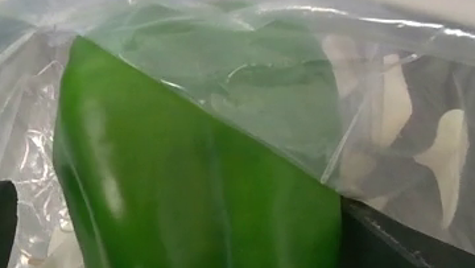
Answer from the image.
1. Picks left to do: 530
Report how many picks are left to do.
There are 530 picks left to do.
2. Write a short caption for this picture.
A shiny green item partly tucked under clear plastic.
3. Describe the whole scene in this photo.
A large, glossy green object that looks like a pepper fills much of the view, partly covered by clear, crinkled plastic. Dark gripper parts show at the lower left and lower right edges, and some pale shapes are visible through the plastic on the right.
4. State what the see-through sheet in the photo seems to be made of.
It seems to be made of thin, clear plastic film.
